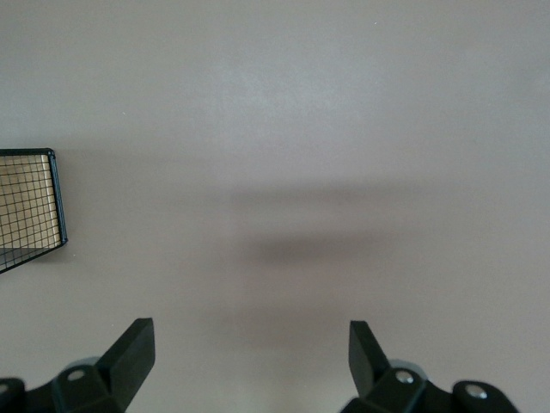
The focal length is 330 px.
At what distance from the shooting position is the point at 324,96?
48.1 centimetres

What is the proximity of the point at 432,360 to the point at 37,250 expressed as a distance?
664 mm

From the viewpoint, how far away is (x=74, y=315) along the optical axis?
22.56 inches

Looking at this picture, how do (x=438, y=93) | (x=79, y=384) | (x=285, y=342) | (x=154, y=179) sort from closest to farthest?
(x=79, y=384) < (x=438, y=93) < (x=154, y=179) < (x=285, y=342)

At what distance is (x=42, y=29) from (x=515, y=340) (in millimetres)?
876

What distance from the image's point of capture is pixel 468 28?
1.485ft

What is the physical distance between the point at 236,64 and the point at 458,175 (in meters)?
0.364

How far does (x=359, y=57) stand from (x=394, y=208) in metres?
0.226

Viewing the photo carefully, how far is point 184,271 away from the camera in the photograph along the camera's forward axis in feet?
1.791

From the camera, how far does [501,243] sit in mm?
509

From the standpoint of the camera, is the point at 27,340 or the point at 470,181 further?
the point at 27,340

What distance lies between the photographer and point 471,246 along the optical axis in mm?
512

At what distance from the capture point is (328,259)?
0.528 metres

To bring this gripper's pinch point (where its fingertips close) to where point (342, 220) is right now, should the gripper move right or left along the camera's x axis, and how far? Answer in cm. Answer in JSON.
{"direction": "right", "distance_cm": 11.2}

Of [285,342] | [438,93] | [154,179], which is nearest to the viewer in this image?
[438,93]

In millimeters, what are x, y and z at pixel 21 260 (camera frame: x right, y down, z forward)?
(-371, 76, 479)

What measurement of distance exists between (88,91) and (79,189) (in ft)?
0.501

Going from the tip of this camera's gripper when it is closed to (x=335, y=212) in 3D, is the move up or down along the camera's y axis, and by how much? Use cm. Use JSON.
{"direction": "up", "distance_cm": 5.2}

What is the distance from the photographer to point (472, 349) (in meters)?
0.546

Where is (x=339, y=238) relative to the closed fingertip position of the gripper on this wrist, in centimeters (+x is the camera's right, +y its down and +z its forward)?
(10.9, -1.1, 35.7)

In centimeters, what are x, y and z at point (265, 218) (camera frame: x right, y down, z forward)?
(-1.8, 1.7, 52.1)

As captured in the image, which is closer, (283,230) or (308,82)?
(308,82)

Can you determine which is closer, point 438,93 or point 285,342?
point 438,93

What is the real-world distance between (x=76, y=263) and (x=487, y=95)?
691 mm

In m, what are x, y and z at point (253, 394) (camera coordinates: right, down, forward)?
(-0.043, 0.330, 0.585)

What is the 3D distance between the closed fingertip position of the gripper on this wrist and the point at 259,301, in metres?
0.397

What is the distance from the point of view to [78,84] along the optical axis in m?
0.496
